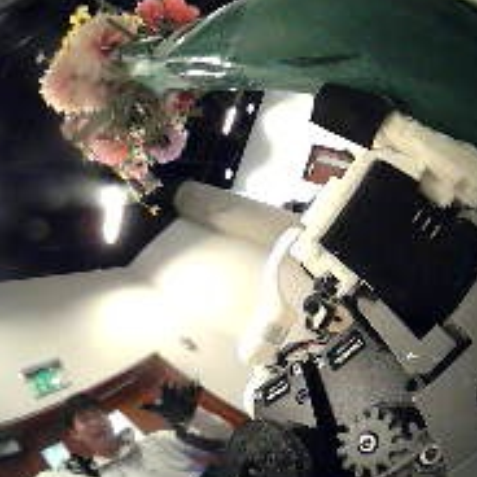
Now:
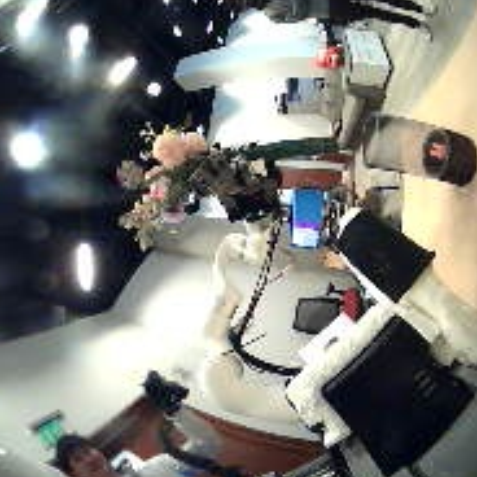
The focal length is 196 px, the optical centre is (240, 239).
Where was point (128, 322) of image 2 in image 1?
[143, 281]
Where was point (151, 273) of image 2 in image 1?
[175, 238]
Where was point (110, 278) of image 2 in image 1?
[132, 235]
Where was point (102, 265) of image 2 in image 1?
[127, 221]
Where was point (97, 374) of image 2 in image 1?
[104, 328]
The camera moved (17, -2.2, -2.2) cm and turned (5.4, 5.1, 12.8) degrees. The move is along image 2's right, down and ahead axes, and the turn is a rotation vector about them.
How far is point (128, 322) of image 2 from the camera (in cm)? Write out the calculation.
In image 1: (143, 281)
Lens distortion: too large to triangulate
Estimated depth ~ 235.9 cm
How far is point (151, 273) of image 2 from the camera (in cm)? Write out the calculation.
In image 1: (175, 238)
Lens distortion: too large to triangulate
Estimated depth ~ 316.8 cm
